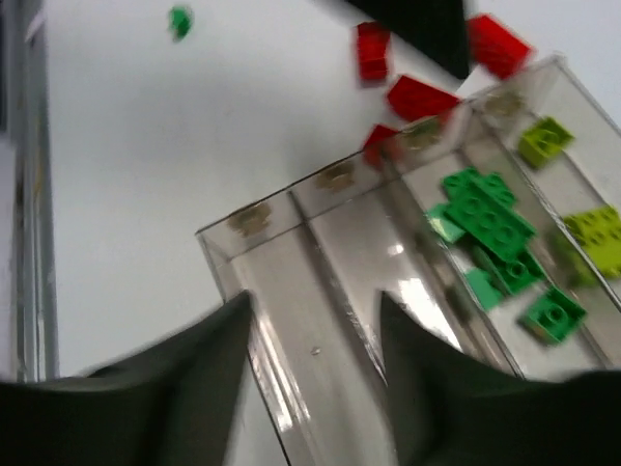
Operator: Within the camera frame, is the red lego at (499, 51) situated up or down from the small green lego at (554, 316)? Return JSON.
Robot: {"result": "up"}
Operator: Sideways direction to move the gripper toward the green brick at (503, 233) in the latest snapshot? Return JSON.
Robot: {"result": "right"}
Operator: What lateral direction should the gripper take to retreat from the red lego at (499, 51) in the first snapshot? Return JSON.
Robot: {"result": "left"}
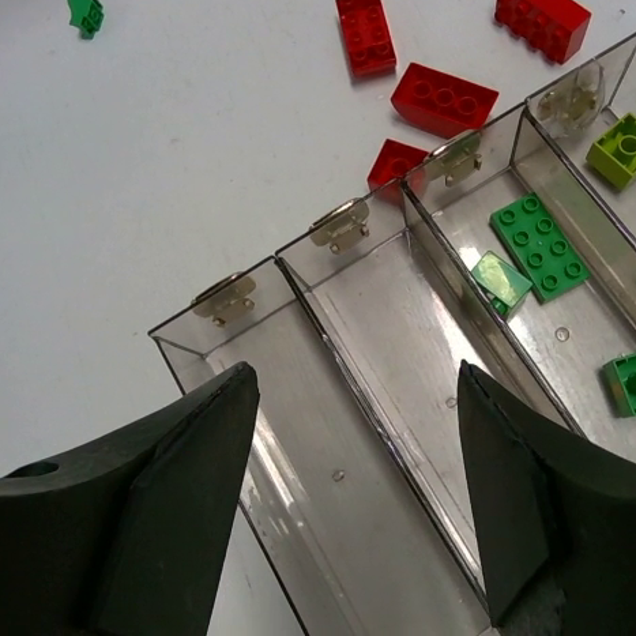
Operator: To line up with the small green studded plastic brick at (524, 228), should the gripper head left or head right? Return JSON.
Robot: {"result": "right"}
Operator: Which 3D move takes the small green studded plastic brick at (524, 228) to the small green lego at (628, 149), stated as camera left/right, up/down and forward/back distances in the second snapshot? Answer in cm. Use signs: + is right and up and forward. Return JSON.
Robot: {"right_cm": 6.6, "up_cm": 5.0, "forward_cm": 0.4}
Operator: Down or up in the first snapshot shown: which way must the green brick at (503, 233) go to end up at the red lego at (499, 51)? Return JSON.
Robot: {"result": "up"}
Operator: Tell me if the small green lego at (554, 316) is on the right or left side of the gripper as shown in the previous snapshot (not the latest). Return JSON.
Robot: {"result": "right"}
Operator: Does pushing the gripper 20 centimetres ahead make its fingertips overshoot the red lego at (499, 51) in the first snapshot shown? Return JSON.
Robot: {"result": false}
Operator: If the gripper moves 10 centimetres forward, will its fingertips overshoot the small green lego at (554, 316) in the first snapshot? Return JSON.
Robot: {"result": true}
